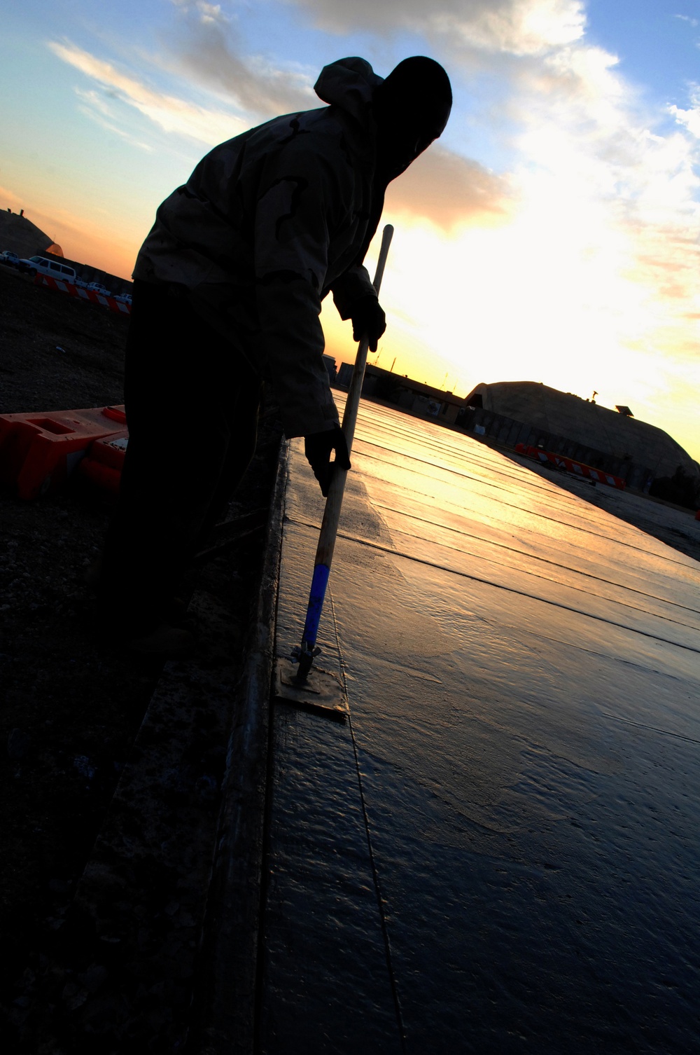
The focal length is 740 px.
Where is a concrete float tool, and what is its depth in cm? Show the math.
Pixel: (304, 654)
Opposite edges: (304, 709), (389, 224)
Span in pixels = sqrt((389 - 304)^2 + (709 - 224)^2) = 492 px
True span ≈ 108.9 cm
Distance from the camera = focal length * true span / span in pixels = 740 * 108.9 / 492 = 163.8 cm
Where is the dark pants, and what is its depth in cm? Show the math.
Pixel: (173, 450)
Opposite edges: (145, 627), (195, 314)
Span in pixels = sqrt((195 - 145)^2 + (627 - 314)^2) = 317 px
True span ≈ 85.2 cm
Distance from the camera = focal length * true span / span in pixels = 740 * 85.2 / 317 = 198.9 cm
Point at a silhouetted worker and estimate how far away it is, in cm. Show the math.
Pixel: (252, 319)
Opposite edges: (113, 614), (366, 66)
Span in pixels = sqrt((366 - 113)^2 + (614 - 66)^2) = 604 px
True span ≈ 150.9 cm
Distance from the camera = focal length * true span / span in pixels = 740 * 150.9 / 604 = 184.9 cm
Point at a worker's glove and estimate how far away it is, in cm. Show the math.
Pixel: (324, 454)
Opposite edges: (324, 497), (337, 422)
Span in pixels = sqrt((337 - 324)^2 + (497 - 422)^2) = 76 px
True span ≈ 18.1 cm
Distance from the camera = focal length * true span / span in pixels = 740 * 18.1 / 76 = 176.2 cm
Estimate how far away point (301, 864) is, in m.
1.169
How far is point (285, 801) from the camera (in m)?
1.274
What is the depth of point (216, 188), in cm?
183.3
